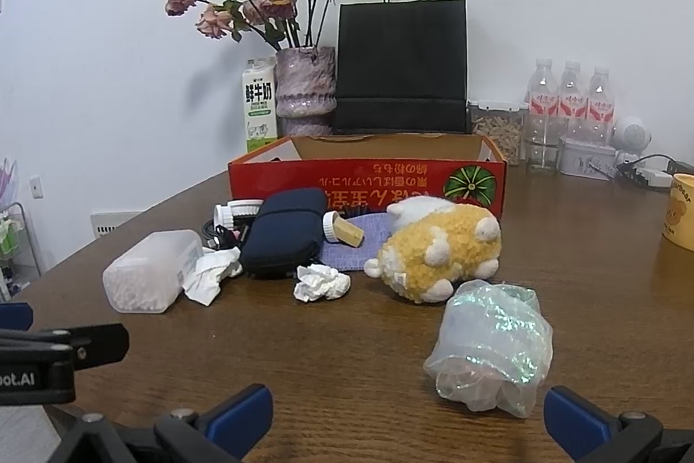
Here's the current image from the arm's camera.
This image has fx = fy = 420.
Input: From the camera's view, which of right or left makes the statement 'the dark blue pouch lies to the ___ of the yellow-and-white plush' true?
Output: Left.
Input: If a plate must go to the right of both the dark blue pouch and the yellow-and-white plush in the image, which one must it go beside, the dark blue pouch or the yellow-and-white plush?
Output: The yellow-and-white plush.
Input: Which side, left or right, should the arm veer to avoid clipping the crinkled plastic bag located at <490, 345>?
Output: Left.
